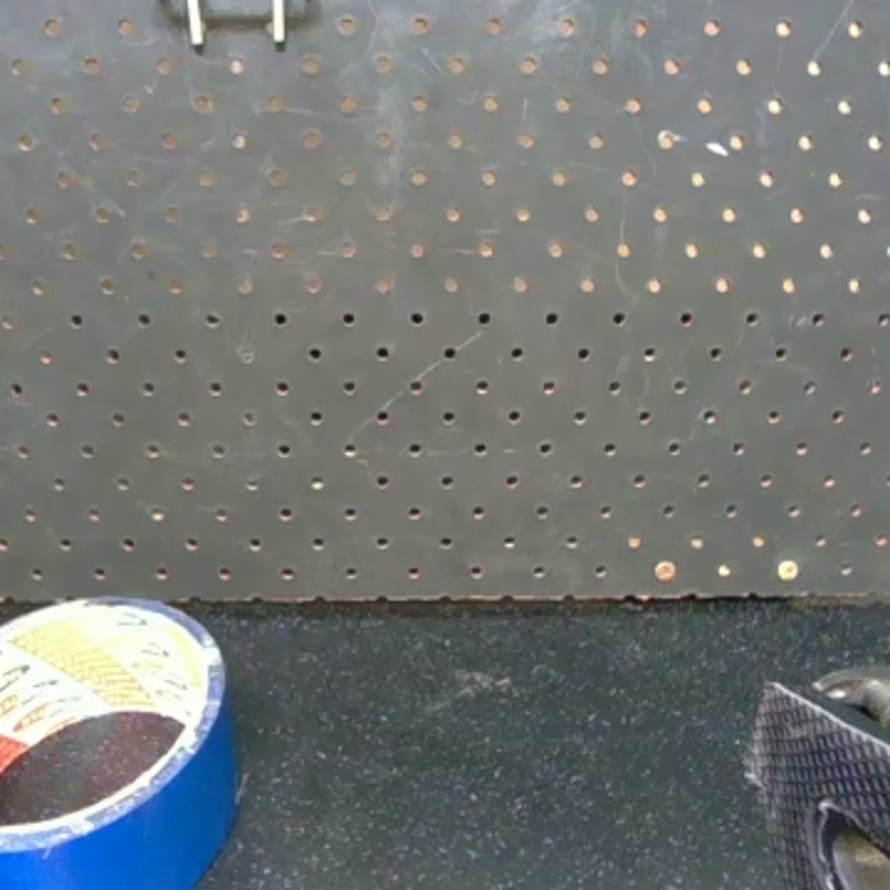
To wedge a folded napkin into the gap between the blue tape roll at x=142, y=841 and the hammer at x=883, y=690, which side of the blue tape roll at x=142, y=841 should it go against, from the camera's view: left or right? right
To move the view from the blue tape roll at x=142, y=841 over to the hammer at x=883, y=690, should the frame pan left or right? right
